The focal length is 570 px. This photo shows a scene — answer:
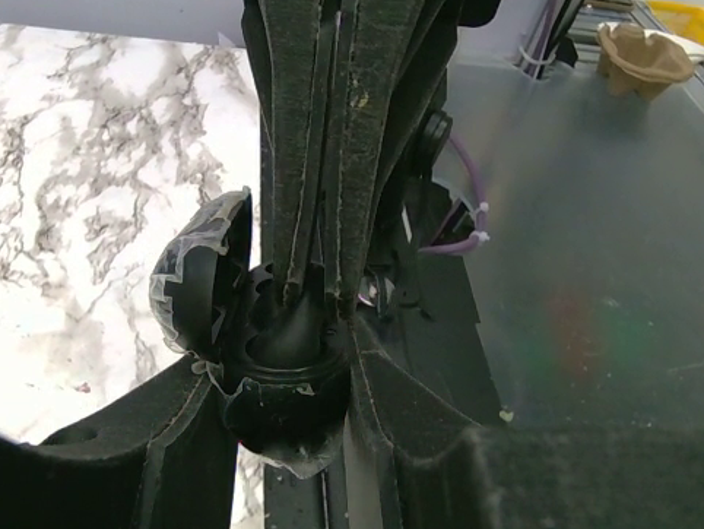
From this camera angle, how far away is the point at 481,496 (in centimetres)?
3.4

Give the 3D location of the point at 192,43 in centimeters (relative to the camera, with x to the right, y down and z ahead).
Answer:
(-17.3, -23.9, 60.4)

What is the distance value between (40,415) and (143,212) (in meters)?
0.174

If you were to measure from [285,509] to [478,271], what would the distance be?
9.52 inches

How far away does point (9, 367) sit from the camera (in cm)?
33.2

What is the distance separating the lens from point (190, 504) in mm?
84

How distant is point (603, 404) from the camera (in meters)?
0.408

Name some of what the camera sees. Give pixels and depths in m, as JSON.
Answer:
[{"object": "black case", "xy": [281, 376], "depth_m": 0.097}]

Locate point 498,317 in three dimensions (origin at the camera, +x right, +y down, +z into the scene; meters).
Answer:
(0.110, 0.040, 0.438)

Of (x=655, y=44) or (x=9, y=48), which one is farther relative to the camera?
(x=655, y=44)

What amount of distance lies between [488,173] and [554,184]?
0.220 feet

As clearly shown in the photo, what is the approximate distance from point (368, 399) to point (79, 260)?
36.1cm

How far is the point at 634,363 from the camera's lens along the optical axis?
1.437 feet

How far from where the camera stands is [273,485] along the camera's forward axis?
1.066 feet

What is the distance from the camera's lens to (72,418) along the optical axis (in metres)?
0.322

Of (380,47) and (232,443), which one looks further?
(232,443)

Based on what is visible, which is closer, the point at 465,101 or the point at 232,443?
the point at 232,443

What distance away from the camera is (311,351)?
0.101 m
